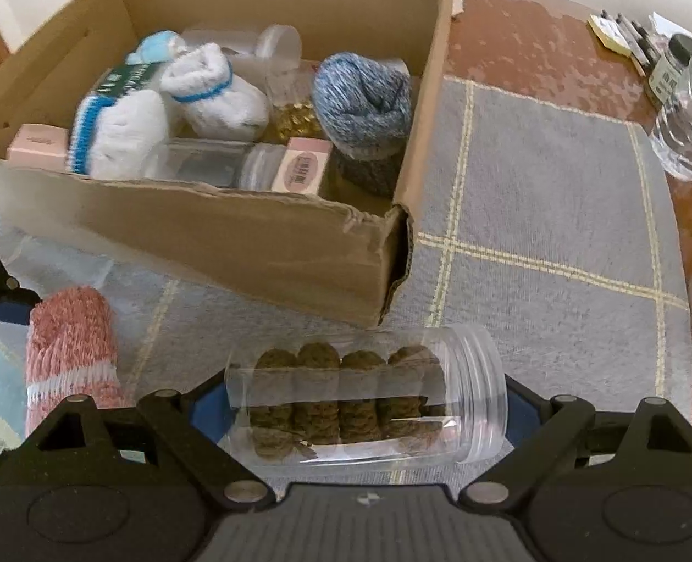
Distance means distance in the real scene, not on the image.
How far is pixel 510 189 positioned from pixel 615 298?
0.308ft

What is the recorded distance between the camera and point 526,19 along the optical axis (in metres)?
0.345

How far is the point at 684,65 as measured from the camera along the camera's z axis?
0.230m

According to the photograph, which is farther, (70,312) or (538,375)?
(538,375)

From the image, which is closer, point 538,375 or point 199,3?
point 538,375

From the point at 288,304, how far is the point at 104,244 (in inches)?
3.99

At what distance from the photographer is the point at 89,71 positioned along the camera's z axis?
257mm

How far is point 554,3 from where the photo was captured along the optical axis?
0.375 meters

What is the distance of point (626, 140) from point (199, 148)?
0.997 ft

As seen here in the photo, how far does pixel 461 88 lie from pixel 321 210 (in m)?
0.232

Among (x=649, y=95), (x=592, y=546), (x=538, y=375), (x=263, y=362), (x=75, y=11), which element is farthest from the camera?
(x=649, y=95)

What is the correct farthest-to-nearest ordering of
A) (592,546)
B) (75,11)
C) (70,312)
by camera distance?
1. (75,11)
2. (70,312)
3. (592,546)

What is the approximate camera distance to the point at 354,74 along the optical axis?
0.174 m

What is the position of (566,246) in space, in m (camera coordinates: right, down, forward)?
(0.131, -0.021, 0.218)

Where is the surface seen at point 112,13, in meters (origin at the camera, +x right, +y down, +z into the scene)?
(-0.203, -0.226, 0.251)

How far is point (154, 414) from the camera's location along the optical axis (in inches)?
3.08

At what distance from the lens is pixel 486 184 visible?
0.239 metres

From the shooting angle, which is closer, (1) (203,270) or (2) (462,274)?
(1) (203,270)

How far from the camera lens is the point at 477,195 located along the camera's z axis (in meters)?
0.235

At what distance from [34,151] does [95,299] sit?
0.094 m

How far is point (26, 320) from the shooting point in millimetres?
159

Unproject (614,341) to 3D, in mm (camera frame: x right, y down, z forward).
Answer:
(149, 34, 191)

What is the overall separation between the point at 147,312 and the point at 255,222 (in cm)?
12.4
